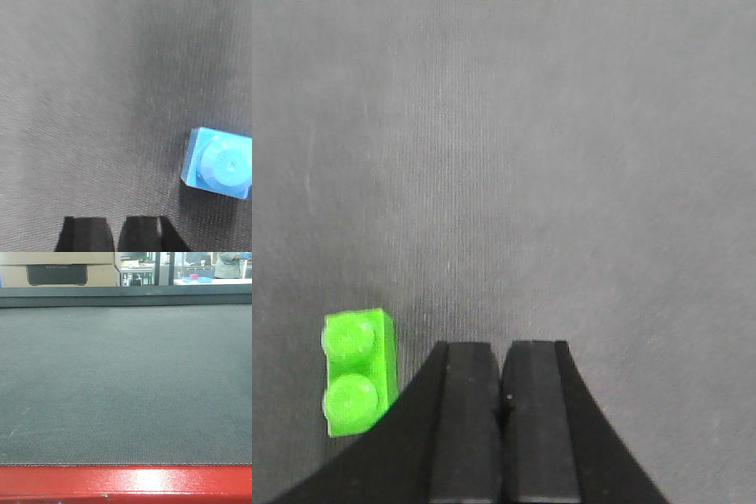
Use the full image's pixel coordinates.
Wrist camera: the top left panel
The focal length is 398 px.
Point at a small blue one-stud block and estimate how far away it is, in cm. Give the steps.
Position in the image: (221, 163)
Edges: (215, 192), (229, 133)
Size in the image = sqrt((229 - 215)^2 + (192 - 133)^2) = 61 px
Actual size ≈ 3.1 cm
Distance from the camera = focal length * actual size / size in the image = 398 * 3.1 / 61 = 20.2 cm
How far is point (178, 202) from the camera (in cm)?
23.5
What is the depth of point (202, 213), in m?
0.234
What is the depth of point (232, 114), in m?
0.232
